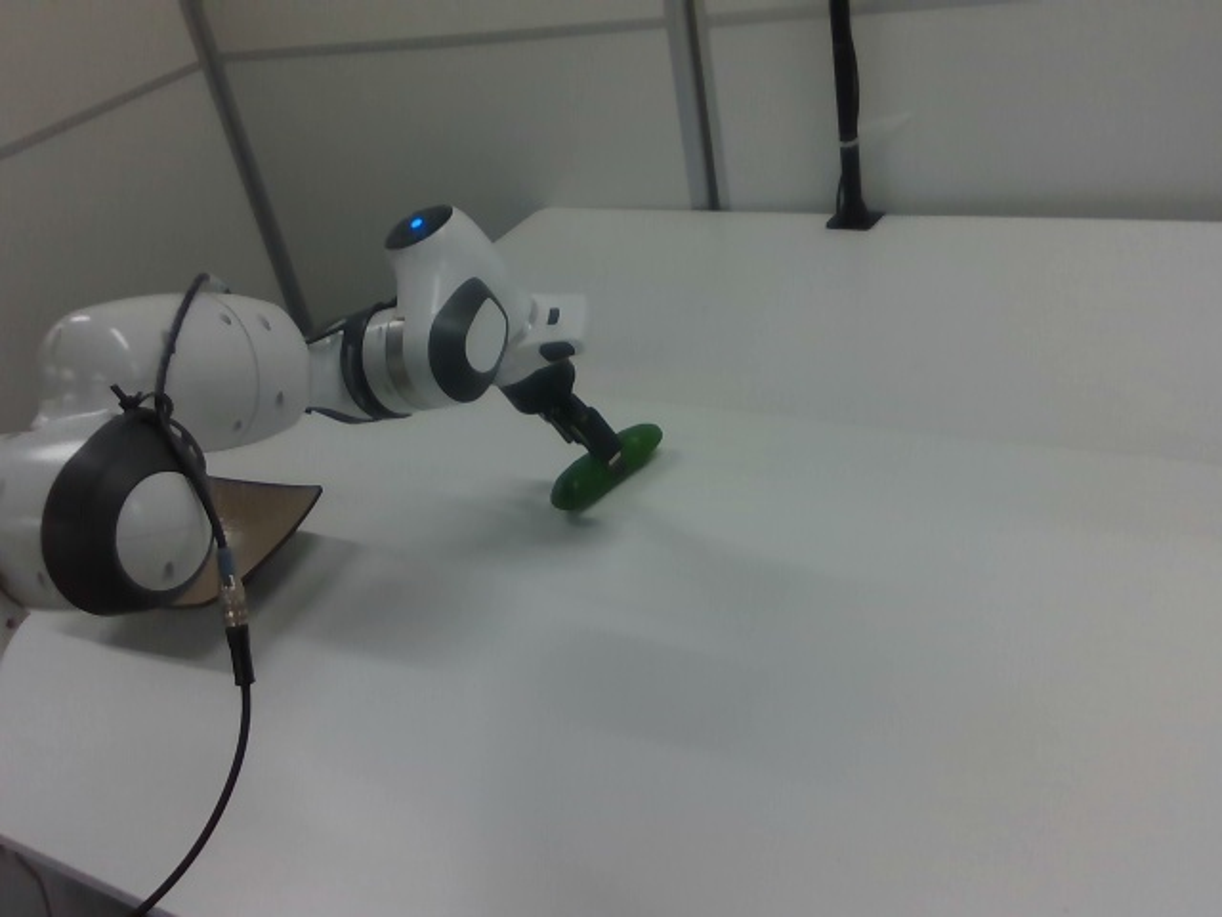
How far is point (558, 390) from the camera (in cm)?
114.8
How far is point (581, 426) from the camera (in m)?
1.145
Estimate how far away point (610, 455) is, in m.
1.173
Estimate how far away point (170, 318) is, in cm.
74.5
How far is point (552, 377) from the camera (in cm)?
113.9
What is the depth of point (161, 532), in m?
0.650
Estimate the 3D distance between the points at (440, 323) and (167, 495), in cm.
37.1
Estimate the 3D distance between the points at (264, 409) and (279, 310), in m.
0.080
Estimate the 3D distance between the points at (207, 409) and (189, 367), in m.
0.031
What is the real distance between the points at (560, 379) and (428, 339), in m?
0.198
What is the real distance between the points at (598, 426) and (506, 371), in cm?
11.2
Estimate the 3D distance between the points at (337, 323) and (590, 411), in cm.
25.9
